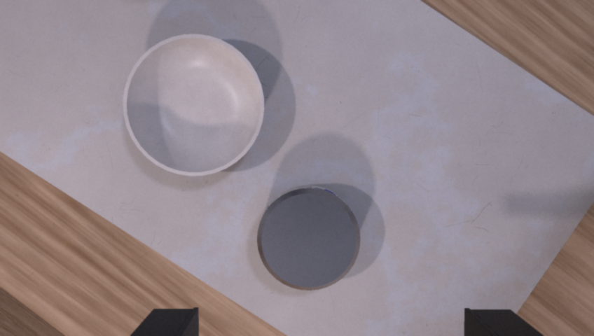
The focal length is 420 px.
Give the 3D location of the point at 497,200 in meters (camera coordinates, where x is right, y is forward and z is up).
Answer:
(0.179, 0.372, -0.028)

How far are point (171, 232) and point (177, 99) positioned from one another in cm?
11.8

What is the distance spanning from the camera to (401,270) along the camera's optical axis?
37.5 cm

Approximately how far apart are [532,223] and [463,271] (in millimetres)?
75

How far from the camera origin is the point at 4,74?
36.9cm

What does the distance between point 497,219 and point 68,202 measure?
38.5 centimetres

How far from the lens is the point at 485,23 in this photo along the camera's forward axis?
36.7cm

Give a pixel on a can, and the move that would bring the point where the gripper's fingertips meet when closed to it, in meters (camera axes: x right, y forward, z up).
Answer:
[308,238], offset (-0.001, 0.209, -0.006)

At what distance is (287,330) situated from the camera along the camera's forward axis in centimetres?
37.8

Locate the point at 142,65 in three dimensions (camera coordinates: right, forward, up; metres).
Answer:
(-0.126, 0.339, 0.083)

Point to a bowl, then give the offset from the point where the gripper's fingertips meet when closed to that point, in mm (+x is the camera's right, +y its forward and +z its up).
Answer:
[194,104], offset (-101, 236, 107)

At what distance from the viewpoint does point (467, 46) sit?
366 mm

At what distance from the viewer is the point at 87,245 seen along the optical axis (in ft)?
1.238

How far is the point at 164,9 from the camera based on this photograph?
0.366 m

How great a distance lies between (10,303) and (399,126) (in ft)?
4.335

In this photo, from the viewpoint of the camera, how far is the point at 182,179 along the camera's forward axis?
0.372m
